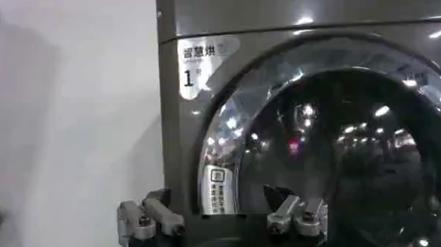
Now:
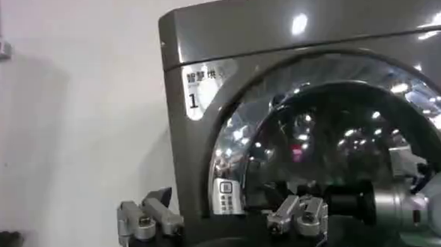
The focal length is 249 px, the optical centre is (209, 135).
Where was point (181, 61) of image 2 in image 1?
[178, 33]
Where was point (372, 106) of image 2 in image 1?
[379, 99]
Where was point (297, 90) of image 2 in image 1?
[301, 75]
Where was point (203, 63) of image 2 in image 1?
[202, 38]
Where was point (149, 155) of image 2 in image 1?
[140, 140]
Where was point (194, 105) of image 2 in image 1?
[189, 84]
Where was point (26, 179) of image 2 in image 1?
[9, 156]
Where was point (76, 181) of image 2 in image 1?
[61, 162]
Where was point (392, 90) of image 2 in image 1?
[403, 82]
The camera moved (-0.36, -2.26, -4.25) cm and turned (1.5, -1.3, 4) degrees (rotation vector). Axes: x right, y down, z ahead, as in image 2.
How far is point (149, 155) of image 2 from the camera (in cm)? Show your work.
Same point in image 1: (140, 140)
Lens distortion: small
With the camera's turn undone = (140, 140) rotated by (-1.5, 1.3, -4) degrees = (147, 151)
Shift in y = 151 - 155 = -4 px, too small to triangulate
Depth ~ 124.0 cm
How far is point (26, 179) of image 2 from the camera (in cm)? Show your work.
Same point in image 1: (9, 156)
Lens distortion: small
With the camera's turn undone = (9, 156) rotated by (-1.5, 1.3, -4) degrees = (20, 176)
Shift in x = 20 - 26 = -6 px, too small to triangulate
Depth ~ 127.3 cm
